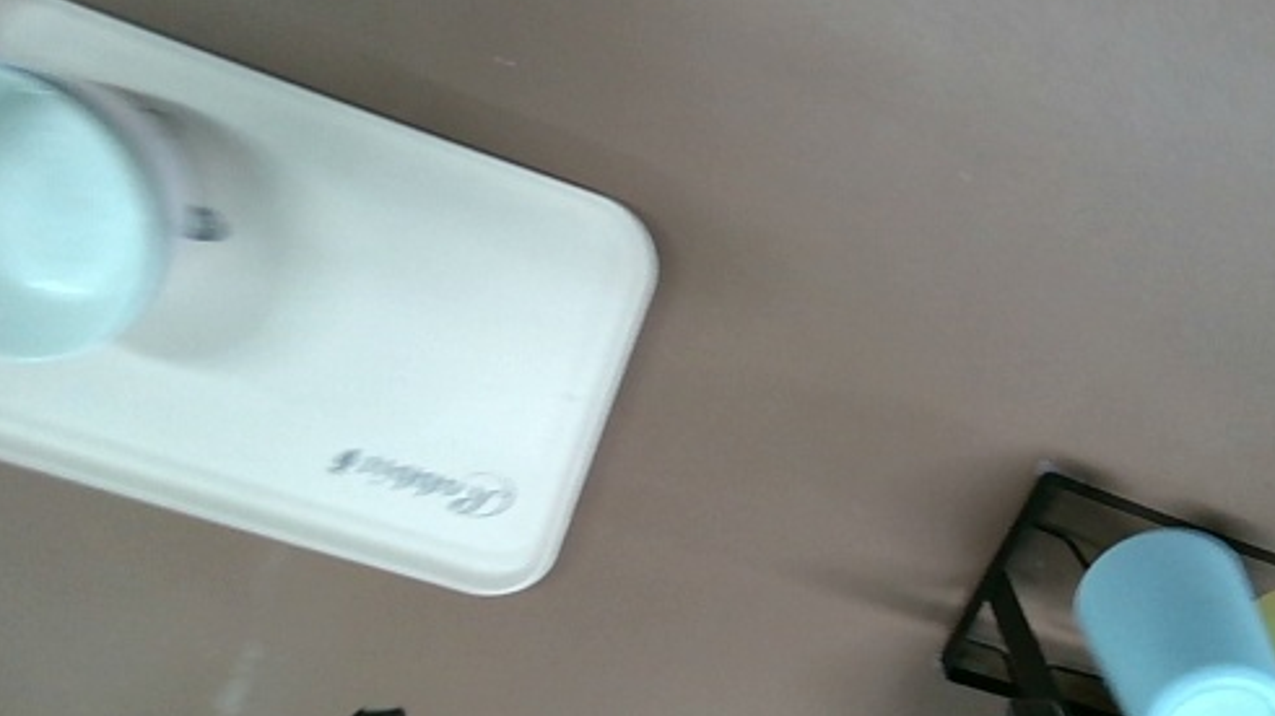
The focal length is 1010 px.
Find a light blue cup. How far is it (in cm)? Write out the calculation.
Pixel: (1164, 605)
Endpoints: (1111, 691), (1264, 625)
Size in the image = √((1264 − 1111)² + (691 − 625)²) = 167 px
Actual size ≈ 6.6 cm
Depth = focal length × actual size ÷ size in the image = 1010 × 6.6 ÷ 167 = 39.9 cm
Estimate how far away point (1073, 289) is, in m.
0.485
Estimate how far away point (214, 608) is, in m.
0.522
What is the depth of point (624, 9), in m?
0.428
